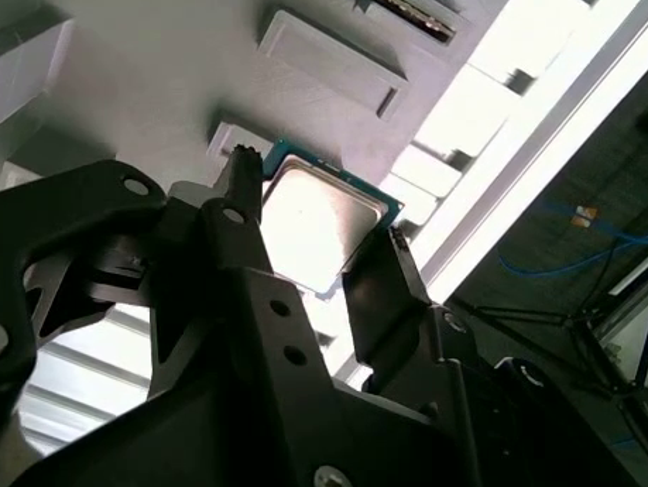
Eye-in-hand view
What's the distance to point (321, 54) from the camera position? That's 0.210 m.
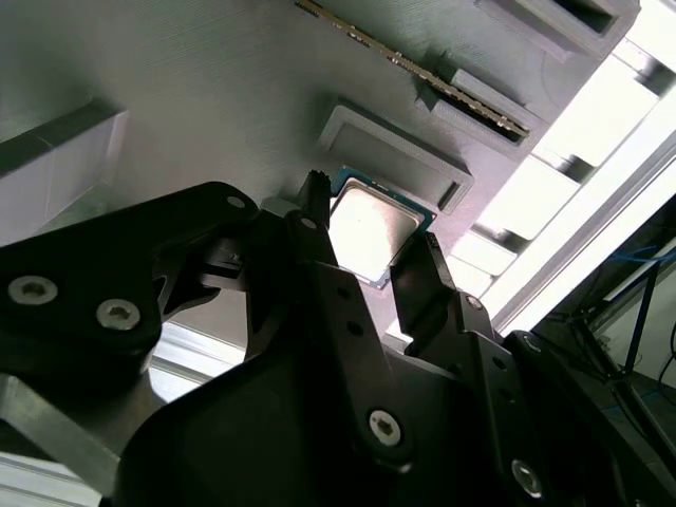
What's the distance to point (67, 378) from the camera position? That's 0.062 m.
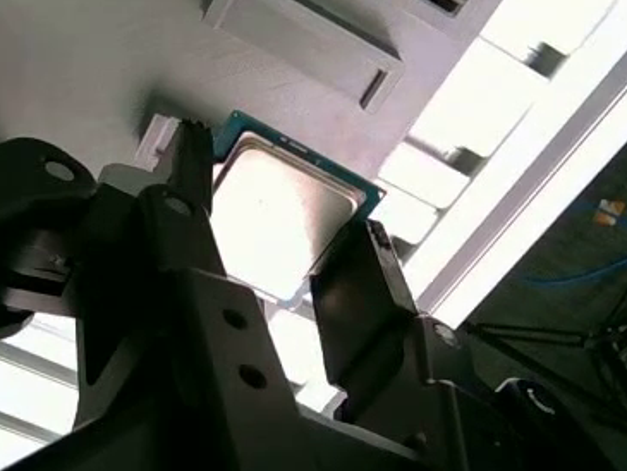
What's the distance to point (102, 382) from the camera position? That's 0.098 m.
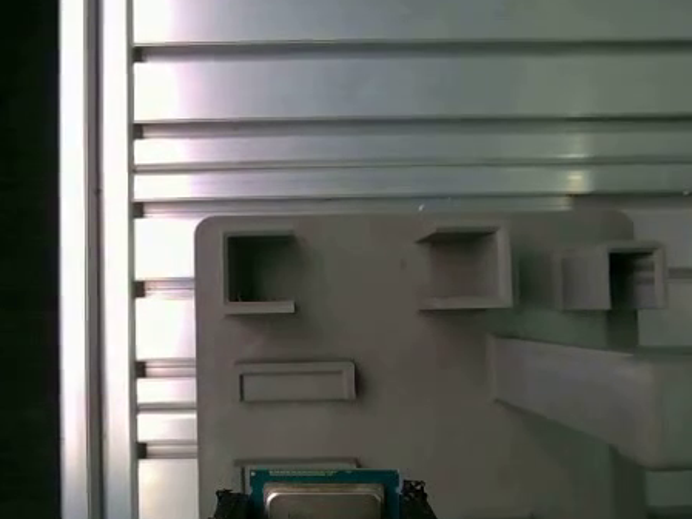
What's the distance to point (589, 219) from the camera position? That's 0.315 m.
